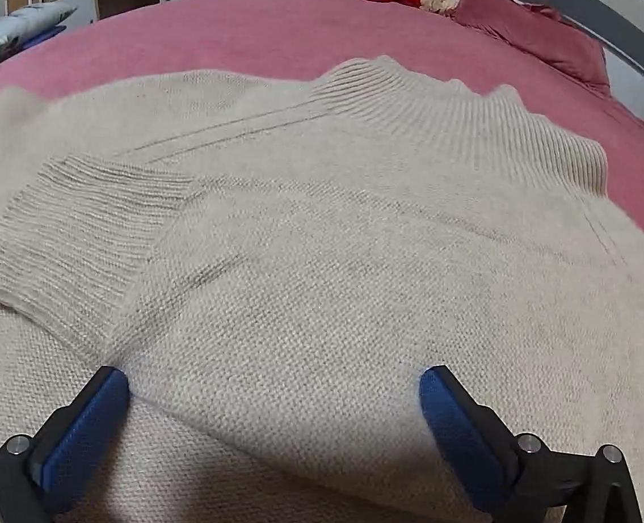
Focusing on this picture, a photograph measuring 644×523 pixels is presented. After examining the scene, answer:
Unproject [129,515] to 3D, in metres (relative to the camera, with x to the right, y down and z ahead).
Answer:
(-0.048, 0.068, 0.064)

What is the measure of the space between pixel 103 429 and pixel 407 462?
0.272 ft

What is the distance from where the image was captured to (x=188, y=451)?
0.079 meters

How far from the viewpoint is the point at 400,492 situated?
0.256ft

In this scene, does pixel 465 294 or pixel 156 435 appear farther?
pixel 465 294

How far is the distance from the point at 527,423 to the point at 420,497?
41 millimetres

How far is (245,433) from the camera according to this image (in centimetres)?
8.4

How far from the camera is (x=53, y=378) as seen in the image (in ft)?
0.274

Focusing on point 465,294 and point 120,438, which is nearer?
point 120,438

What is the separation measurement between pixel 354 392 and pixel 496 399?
0.046m

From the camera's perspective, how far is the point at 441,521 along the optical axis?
74 millimetres

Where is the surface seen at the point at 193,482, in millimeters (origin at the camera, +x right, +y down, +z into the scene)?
(-32, 59, 74)

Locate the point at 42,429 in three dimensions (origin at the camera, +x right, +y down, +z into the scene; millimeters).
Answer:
(-65, 41, 56)

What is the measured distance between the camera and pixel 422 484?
7.9 centimetres

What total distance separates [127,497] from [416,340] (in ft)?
0.320

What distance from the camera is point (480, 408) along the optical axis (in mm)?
78

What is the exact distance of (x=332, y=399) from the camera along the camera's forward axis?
0.092m

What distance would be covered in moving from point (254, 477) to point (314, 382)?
3.2 cm

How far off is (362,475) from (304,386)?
3.0 cm

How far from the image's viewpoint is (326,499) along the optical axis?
7.7 cm

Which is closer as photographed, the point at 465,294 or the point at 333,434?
the point at 333,434
